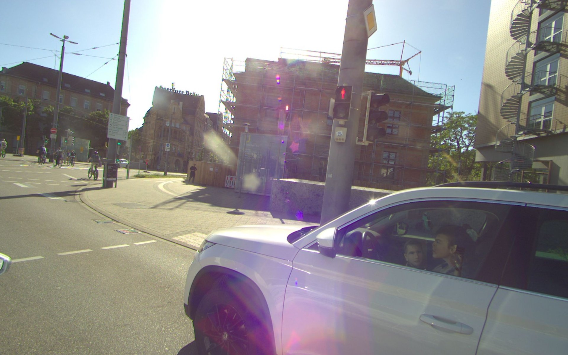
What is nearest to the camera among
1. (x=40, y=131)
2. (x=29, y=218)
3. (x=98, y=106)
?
(x=29, y=218)

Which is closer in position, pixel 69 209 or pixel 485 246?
pixel 485 246

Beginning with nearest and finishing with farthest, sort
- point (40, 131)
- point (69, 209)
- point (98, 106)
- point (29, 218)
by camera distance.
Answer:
point (29, 218), point (69, 209), point (40, 131), point (98, 106)

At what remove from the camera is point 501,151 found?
27.1 m

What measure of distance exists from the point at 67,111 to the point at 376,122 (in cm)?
7453

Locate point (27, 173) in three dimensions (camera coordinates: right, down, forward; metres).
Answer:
(-15.67, -0.68, 17.74)

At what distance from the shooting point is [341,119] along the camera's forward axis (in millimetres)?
4723

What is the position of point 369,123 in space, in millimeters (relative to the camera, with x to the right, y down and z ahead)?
(1432, -1012, 4945)

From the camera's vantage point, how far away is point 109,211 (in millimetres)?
9191

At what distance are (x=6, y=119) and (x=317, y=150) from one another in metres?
64.3

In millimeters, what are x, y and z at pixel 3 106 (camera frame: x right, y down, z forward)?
(-52677, -14163, 54481)

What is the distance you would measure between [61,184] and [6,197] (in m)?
6.35

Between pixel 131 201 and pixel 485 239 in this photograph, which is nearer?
pixel 485 239

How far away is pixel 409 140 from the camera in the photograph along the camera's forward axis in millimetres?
29037

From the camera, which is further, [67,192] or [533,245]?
[67,192]

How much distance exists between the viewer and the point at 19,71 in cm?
6364

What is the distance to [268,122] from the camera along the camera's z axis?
29.5 metres

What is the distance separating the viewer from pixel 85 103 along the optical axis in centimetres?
7133

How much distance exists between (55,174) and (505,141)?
3965 centimetres

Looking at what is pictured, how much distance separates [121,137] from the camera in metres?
15.6

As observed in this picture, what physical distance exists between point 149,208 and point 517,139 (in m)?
30.2

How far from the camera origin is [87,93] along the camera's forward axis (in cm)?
7098

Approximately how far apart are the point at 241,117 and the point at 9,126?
2221 inches
